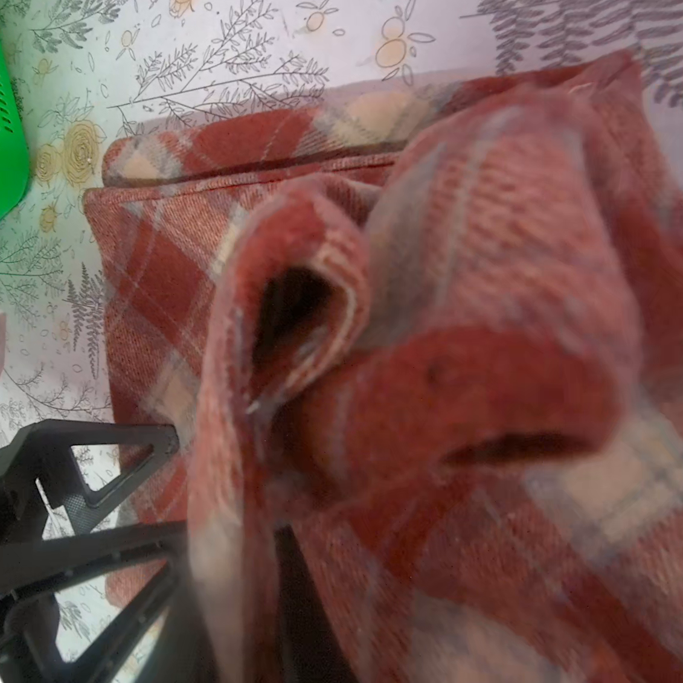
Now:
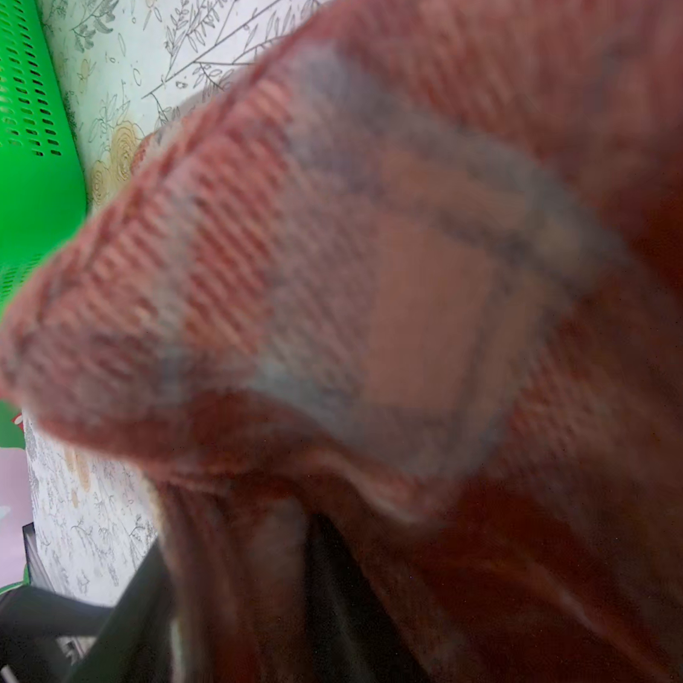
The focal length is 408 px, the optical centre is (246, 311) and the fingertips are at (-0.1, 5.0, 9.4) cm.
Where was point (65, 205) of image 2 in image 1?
[10, 174]
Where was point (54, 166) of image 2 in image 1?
[5, 140]
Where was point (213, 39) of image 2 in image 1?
[179, 87]
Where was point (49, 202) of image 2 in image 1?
out of view
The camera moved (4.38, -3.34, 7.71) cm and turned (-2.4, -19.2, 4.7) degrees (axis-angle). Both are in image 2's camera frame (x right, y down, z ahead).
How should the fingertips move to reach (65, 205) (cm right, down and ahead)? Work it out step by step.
Same point in image 1: (10, 174)
Lens distortion: small
Without the rotation = (10, 174) rotated by (2.4, 19.2, -4.7) degrees = (156, 185)
Parallax in x = 156 - 65 = 91 px
Pixels from centre = 156 - 246 = -90 px
Depth = (focal length * move right - pixels from centre * move ahead) / parallax = (408 * 4.38 - (-90) * 7.71) / 91 = (1787.04 - (-693.9)) / 91 = 2480.94 / 91 = 27.3 cm
Right of the camera ≈ -12.2 cm
Down from the camera ≈ -6.7 cm
Offset = (right, down, depth) - fingertips = (-12.2, -6.7, 27.3) - (-0.1, 5.0, 9.4) = (-12.1, -11.7, 17.9) cm
Would the fingertips close on that exact spot? no
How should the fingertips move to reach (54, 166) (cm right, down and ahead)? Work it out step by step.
Same point in image 1: (5, 140)
Lens distortion: small
Without the rotation = (5, 140) rotated by (2.4, 19.2, -4.7) degrees = (150, 156)
Parallax in x = 150 - 54 = 96 px
Pixels from centre = 150 - 246 = -96 px
Depth = (focal length * move right - pixels from centre * move ahead) / parallax = (408 * 4.38 - (-96) * 7.71) / 96 = (1787.04 - (-740.16)) / 96 = 2527.2 / 96 = 26.3 cm
Right of the camera ≈ -12.5 cm
Down from the camera ≈ -8.8 cm
Offset = (right, down, depth) - fingertips = (-12.5, -8.8, 26.3) - (-0.1, 5.0, 9.4) = (-12.4, -13.8, 16.9) cm
Would the fingertips close on that exact spot? no
